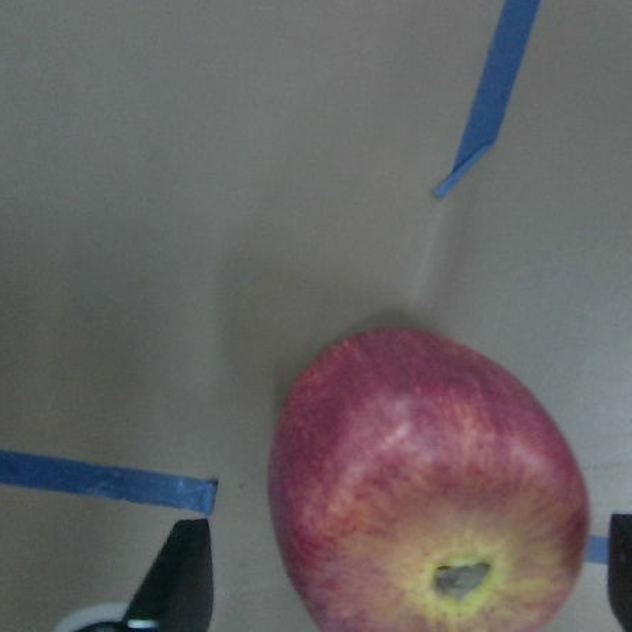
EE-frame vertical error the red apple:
Up by 0.5 cm.
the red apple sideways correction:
Right by 0.3 cm.
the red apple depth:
16.2 cm.
